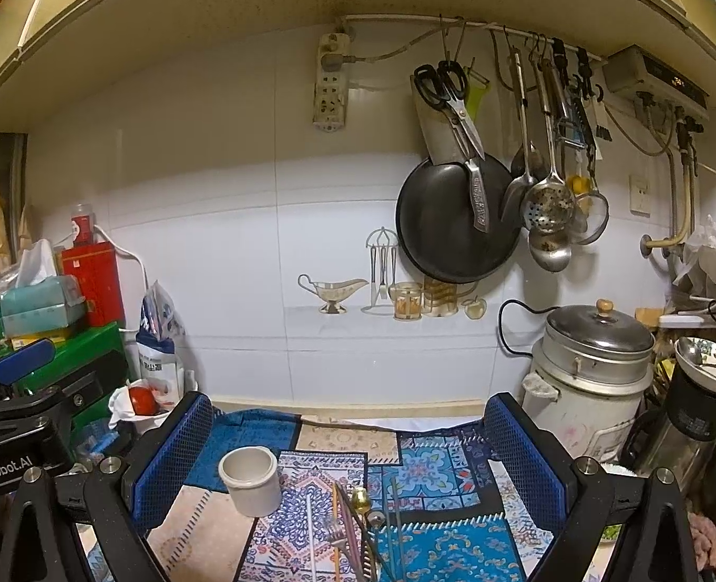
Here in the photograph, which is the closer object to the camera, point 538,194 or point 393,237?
point 538,194

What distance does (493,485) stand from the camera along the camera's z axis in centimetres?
45.9

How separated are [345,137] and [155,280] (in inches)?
20.19

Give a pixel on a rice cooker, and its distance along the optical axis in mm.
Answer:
(591, 373), 401 mm

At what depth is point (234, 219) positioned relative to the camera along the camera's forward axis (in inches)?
23.54

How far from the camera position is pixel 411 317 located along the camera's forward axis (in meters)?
0.635

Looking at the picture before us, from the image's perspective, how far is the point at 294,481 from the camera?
50.2cm

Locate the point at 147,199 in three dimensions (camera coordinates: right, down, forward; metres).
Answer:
(-0.461, -0.209, 0.589)

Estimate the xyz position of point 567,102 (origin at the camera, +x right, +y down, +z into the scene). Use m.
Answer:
(0.380, -0.344, 0.422)

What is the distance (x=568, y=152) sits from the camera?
1.582ft

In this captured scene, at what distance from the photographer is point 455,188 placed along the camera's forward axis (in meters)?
0.495

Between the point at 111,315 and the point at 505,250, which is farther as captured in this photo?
the point at 111,315

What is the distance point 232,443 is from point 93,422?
319 millimetres

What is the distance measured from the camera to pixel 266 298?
635 mm

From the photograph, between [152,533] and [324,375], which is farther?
[324,375]

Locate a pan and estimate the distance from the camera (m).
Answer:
[455, 220], 0.513 m

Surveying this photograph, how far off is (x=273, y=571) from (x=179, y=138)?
0.798m

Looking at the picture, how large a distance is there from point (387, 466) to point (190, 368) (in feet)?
1.638

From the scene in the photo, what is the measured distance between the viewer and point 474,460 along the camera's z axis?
20.83 inches
